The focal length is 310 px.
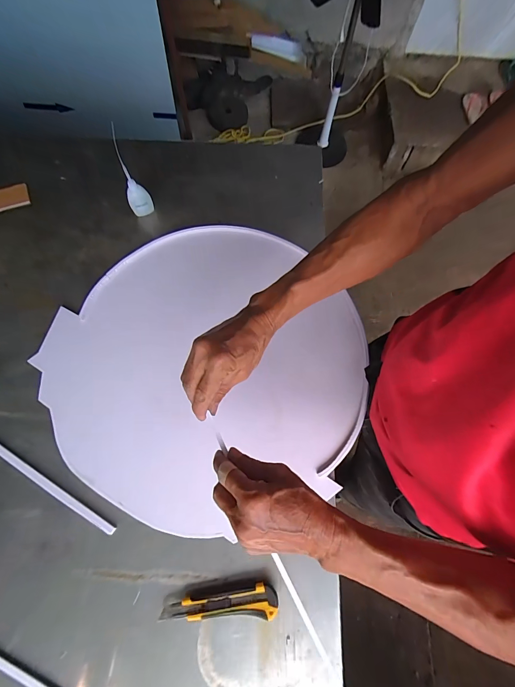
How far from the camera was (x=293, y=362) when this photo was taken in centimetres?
57.0

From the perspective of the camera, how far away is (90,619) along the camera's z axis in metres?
0.444

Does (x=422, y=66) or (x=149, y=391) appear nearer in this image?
(x=149, y=391)

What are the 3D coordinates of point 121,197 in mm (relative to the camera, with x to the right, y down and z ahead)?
(-304, -326, 704)

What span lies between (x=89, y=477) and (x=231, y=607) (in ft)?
0.965

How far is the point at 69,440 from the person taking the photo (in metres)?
0.528

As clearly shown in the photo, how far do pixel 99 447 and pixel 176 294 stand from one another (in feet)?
1.064

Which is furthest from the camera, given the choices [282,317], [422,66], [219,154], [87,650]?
[422,66]

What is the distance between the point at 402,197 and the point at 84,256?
0.592m

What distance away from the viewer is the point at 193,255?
2.097ft

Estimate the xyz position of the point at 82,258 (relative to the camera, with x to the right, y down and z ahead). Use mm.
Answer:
(-355, -174, 640)

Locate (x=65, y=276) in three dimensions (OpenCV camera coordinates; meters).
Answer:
(-0.384, -0.133, 0.628)

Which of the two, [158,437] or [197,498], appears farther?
[158,437]

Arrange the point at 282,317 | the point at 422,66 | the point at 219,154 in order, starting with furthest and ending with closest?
the point at 422,66 → the point at 219,154 → the point at 282,317

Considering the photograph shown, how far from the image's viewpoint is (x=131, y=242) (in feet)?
2.169

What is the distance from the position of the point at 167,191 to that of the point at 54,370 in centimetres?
42.7

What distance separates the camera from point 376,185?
5.203 feet

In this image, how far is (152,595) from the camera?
458mm

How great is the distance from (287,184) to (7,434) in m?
0.714

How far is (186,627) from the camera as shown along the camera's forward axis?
45.2 centimetres

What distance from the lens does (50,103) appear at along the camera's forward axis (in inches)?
60.77

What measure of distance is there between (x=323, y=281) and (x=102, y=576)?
529 millimetres

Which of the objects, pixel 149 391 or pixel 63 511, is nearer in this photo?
pixel 63 511
